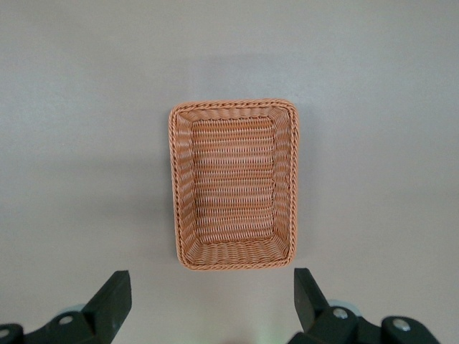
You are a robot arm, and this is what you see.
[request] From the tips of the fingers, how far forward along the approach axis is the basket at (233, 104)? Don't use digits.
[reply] Thirty-seven centimetres
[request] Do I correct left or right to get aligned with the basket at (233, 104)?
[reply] Right
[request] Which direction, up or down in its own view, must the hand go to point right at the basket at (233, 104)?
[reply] Up
